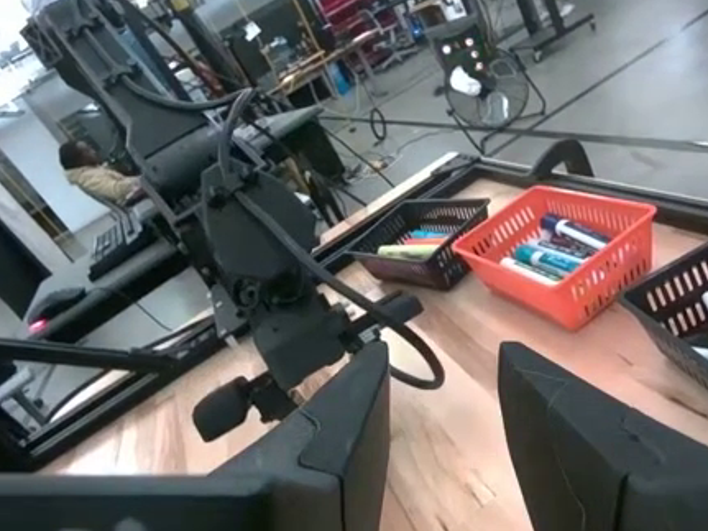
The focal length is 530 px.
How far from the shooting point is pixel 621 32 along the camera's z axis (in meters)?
3.71

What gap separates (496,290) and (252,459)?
1.481ft

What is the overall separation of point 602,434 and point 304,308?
293mm

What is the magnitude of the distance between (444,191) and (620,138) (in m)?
2.17

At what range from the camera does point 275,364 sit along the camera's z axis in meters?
0.34

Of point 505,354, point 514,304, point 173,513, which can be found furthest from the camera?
point 514,304

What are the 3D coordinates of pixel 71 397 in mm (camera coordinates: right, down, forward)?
(-402, 188, 787)

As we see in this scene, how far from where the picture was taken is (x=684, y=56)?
2902 millimetres

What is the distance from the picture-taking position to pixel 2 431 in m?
0.68

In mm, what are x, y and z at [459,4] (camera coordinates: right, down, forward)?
(737, -1821, 3660)

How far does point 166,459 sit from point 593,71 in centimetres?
361.1

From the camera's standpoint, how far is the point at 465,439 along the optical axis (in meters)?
0.37

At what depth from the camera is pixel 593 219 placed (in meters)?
0.45

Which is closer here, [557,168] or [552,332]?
[552,332]

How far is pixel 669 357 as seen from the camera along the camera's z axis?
33.2 cm

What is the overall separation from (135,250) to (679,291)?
106.9 centimetres

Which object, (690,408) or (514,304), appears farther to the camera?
(514,304)

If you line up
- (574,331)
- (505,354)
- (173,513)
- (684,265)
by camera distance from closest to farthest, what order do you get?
(173,513)
(505,354)
(684,265)
(574,331)

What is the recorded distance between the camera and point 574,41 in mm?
4081

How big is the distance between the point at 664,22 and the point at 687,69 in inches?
37.20

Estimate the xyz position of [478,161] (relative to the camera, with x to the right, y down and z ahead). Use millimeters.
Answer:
(182, -150, 764)

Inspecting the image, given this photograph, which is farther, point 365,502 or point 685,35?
point 685,35

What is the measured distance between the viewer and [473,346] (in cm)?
45.4
